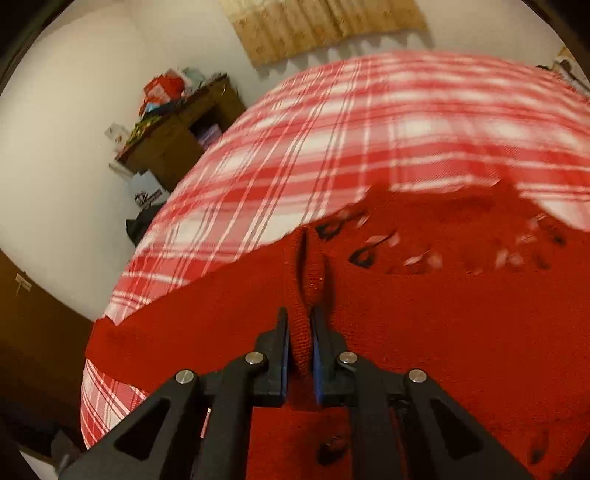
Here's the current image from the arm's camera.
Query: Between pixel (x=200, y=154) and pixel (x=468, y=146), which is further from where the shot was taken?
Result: Pixel (x=200, y=154).
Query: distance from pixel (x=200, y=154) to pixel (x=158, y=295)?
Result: Somewhere around 152.3 cm.
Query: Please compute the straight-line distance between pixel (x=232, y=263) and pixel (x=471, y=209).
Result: Roughly 23.6 cm.
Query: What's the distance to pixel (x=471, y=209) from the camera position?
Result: Looks like 14.5 cm.
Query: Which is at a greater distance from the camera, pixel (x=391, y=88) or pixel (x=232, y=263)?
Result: Pixel (x=391, y=88), it's more distant.
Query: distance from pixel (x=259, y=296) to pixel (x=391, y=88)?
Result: Close to 47.4 cm.
